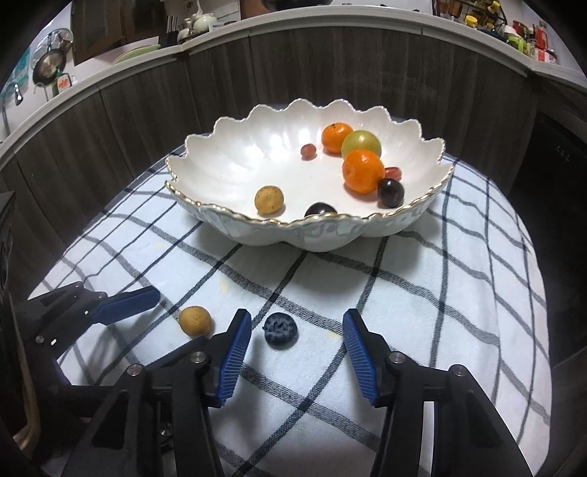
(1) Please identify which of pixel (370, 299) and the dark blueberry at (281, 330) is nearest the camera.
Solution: It's the dark blueberry at (281, 330).
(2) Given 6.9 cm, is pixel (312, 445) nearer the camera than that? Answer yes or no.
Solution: No
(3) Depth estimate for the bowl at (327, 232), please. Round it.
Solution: Its depth is about 12 cm.
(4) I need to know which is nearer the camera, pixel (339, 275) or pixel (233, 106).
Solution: Pixel (339, 275), by the look of it.
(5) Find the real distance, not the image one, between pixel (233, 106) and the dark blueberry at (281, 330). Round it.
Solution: My estimate is 100 cm.
